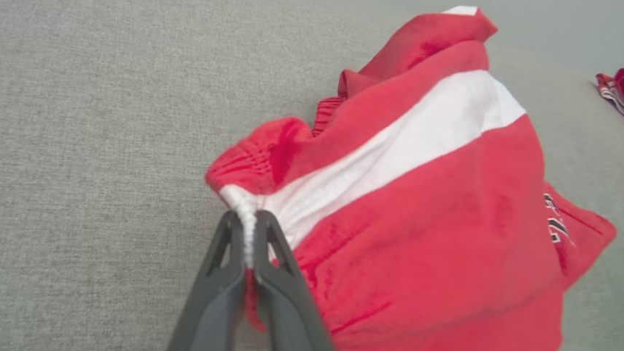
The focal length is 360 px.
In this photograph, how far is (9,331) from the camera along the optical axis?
0.377 feet

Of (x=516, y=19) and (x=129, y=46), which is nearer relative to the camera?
(x=129, y=46)

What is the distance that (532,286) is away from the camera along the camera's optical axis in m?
0.18

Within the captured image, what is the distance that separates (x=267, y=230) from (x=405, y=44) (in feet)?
0.47

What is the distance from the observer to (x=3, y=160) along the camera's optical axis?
146mm

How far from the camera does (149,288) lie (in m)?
0.14

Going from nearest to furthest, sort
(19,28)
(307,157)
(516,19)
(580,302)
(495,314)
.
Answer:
1. (307,157)
2. (495,314)
3. (19,28)
4. (580,302)
5. (516,19)

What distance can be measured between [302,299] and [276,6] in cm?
31.6

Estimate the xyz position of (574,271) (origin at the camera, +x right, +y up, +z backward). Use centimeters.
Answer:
(16.0, -5.9, -23.4)

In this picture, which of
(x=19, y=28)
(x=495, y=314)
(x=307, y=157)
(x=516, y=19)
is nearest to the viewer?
(x=307, y=157)

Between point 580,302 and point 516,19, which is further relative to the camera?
point 516,19

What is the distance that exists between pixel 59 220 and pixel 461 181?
6.99 inches

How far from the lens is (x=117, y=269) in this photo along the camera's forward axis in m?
0.14

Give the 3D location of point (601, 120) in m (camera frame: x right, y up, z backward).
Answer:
(0.357, 0.068, -0.486)

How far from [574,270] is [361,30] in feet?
0.86

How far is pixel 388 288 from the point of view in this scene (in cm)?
13.3

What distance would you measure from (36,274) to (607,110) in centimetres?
65.5

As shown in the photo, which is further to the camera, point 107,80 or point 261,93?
point 261,93

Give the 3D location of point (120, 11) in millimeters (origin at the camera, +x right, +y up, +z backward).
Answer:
(-134, 117, -237)

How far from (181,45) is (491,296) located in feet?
0.76

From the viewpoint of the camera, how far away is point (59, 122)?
168 millimetres

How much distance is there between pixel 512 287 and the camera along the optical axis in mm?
171

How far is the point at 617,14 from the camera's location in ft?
3.02
